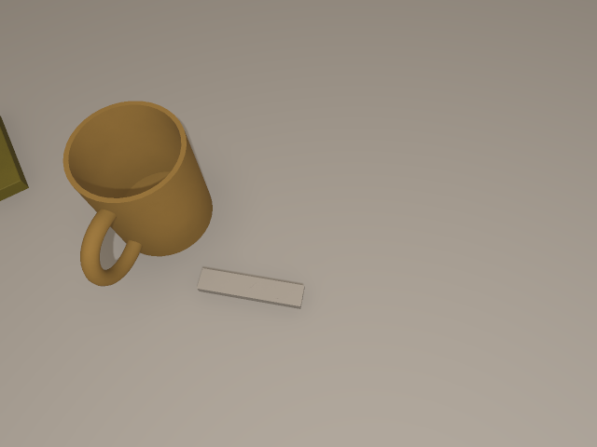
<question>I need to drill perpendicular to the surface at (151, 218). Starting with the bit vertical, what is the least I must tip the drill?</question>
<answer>About 90 deg</answer>
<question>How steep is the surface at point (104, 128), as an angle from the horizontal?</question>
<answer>About 90 deg</answer>
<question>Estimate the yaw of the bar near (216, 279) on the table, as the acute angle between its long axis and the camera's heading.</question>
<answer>About 78 deg</answer>
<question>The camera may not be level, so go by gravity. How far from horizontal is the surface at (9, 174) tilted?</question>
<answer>About 0 deg</answer>
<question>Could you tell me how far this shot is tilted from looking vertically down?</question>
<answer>About 25 deg</answer>
